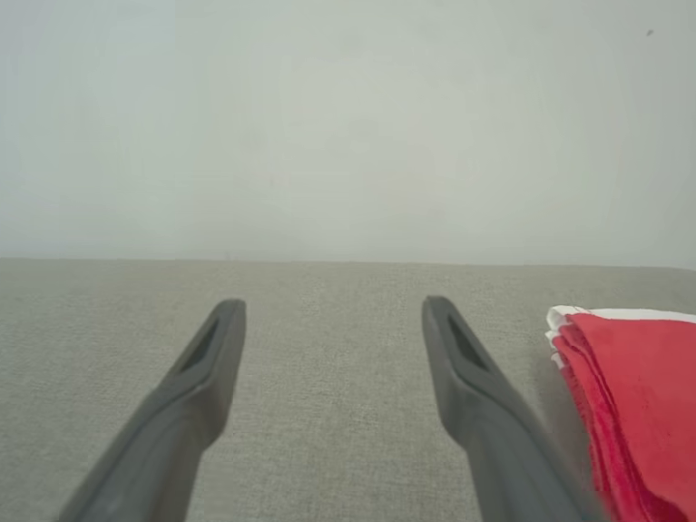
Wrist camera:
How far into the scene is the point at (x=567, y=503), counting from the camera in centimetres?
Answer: 5.8 cm
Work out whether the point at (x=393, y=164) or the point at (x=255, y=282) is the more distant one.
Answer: the point at (x=393, y=164)
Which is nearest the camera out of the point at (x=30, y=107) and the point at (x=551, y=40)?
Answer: the point at (x=551, y=40)
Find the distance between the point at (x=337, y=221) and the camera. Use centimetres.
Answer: 58.5 cm
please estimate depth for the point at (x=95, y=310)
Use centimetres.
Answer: 37.4 cm
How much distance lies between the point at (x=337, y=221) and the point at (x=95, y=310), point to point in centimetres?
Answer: 30.5 cm
